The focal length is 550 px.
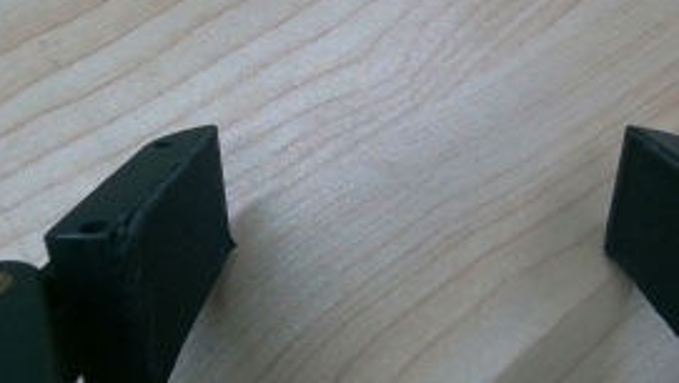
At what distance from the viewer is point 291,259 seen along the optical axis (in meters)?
0.108

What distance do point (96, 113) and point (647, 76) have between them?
12.5cm

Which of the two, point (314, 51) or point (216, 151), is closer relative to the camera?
point (216, 151)

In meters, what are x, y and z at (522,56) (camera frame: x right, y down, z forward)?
(0.043, -0.032, 0.124)

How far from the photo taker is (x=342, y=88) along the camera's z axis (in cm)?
12.3

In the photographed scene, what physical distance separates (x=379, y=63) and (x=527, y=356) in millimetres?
71

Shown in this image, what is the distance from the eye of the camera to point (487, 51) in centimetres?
12.5

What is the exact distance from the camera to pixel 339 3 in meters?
0.132

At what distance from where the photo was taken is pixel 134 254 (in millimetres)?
71

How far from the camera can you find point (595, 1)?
129 mm

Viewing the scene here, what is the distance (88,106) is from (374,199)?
6.7 cm

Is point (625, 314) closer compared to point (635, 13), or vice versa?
point (625, 314)

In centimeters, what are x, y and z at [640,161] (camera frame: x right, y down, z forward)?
(5.0, -0.5, 8.5)

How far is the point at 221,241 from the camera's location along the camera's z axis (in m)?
0.104

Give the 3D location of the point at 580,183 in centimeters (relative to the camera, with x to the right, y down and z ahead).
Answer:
(5.1, -0.2, 11.0)

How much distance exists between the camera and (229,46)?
0.129 meters

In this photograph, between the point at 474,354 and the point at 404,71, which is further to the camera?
the point at 404,71

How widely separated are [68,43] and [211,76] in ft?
0.116

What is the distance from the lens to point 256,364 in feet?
0.332

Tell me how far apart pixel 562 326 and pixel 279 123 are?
71 mm

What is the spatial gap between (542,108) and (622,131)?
1.8 centimetres
